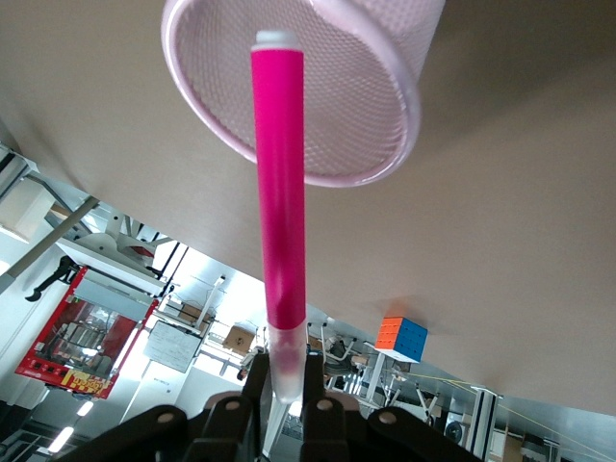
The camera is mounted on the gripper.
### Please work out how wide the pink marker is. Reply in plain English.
Side to side, the width of the pink marker is about 1.3 centimeters.

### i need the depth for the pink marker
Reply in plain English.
The range from the camera to the pink marker is 10.6 centimeters.

